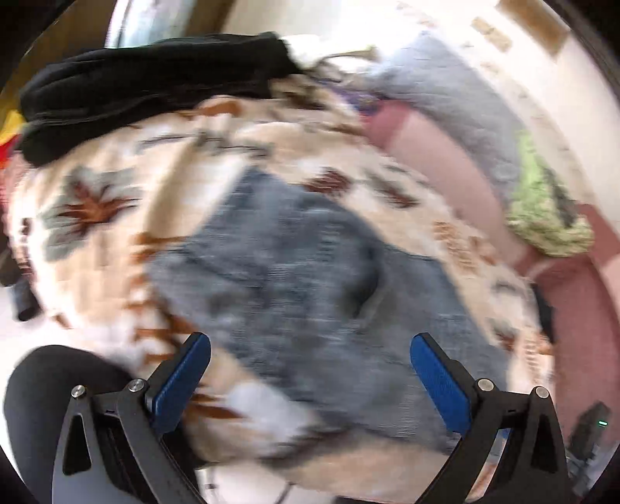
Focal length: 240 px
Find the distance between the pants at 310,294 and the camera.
16.4 cm

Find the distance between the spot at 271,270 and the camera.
16.6 cm

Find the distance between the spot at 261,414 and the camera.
14.0 cm

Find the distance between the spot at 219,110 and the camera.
29.7 cm

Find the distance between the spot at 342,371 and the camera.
15.1 cm

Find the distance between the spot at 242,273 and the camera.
15.5 cm

